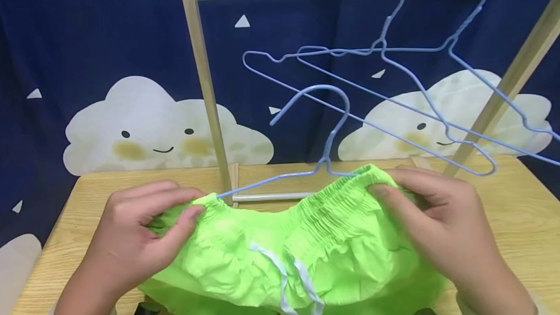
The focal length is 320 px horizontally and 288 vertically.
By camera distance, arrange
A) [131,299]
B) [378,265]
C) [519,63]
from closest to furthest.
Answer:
[378,265], [519,63], [131,299]

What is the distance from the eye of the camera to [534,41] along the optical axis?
426 mm

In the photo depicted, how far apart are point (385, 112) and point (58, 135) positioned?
631mm

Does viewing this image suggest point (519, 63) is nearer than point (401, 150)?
Yes

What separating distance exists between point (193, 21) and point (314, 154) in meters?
0.430

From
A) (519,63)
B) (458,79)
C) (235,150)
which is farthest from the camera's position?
(235,150)

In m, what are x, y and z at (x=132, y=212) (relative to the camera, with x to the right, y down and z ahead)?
(-0.129, 0.054, 0.272)

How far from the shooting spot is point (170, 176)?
2.287ft

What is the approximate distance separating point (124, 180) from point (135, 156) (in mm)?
66

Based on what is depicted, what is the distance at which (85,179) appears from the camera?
69.6 centimetres

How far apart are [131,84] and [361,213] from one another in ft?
1.522

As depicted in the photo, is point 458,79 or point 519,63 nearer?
point 519,63

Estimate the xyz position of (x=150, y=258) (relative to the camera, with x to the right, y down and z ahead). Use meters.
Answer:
(-0.118, 0.101, 0.288)

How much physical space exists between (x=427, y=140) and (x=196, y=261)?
566 millimetres

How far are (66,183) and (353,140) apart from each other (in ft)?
2.046

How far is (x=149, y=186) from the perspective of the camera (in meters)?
0.321

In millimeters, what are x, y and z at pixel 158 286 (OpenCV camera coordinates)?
(-184, 215, 480)

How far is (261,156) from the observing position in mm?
716

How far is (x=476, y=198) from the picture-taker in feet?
0.979

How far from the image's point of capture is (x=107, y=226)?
0.279 m

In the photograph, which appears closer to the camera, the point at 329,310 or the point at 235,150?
the point at 329,310

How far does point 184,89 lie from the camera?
22.08 inches

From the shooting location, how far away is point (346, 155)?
0.728 m
